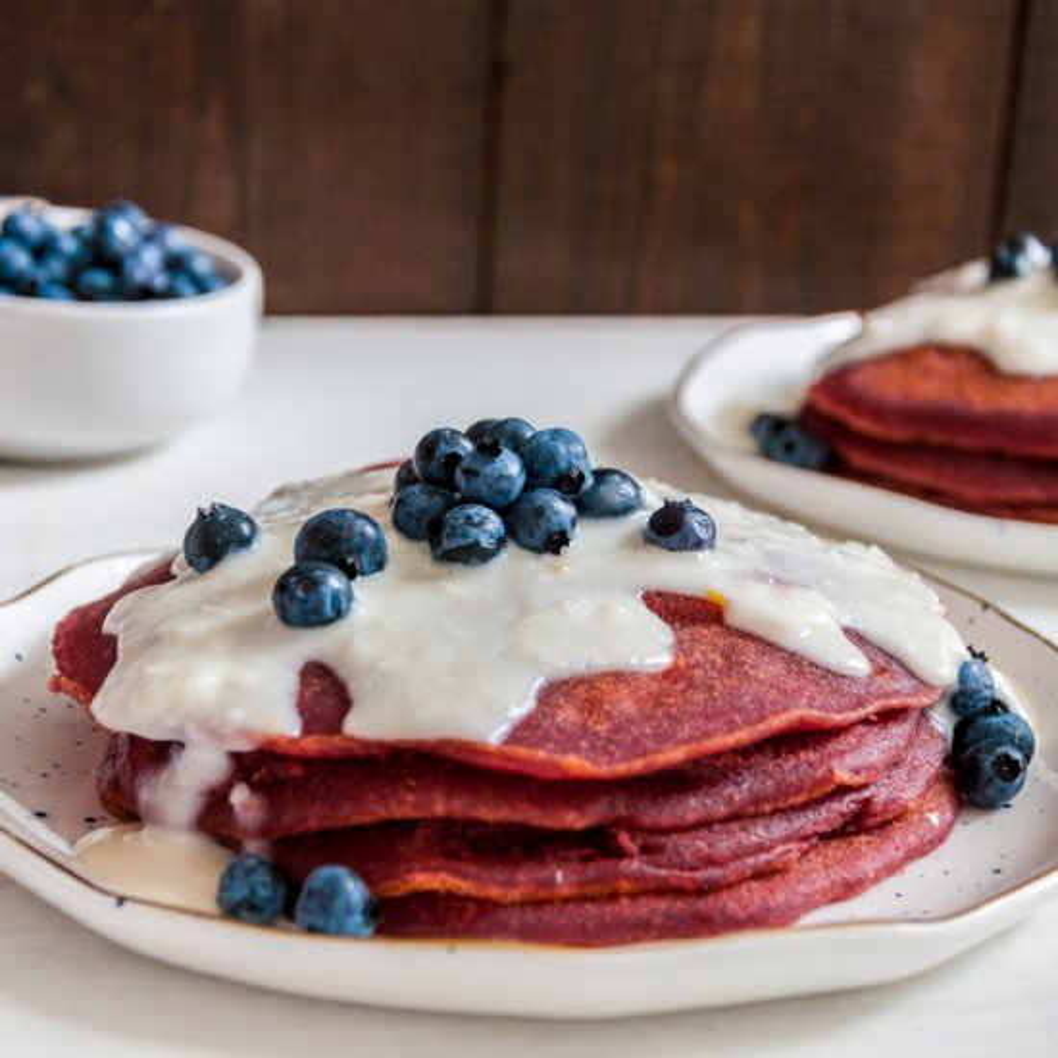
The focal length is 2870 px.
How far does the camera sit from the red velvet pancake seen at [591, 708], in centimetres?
45.3 cm
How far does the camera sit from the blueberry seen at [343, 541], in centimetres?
47.7 cm
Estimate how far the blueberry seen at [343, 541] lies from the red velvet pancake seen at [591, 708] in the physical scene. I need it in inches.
2.1 in
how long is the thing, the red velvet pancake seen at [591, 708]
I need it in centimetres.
14.0 cm
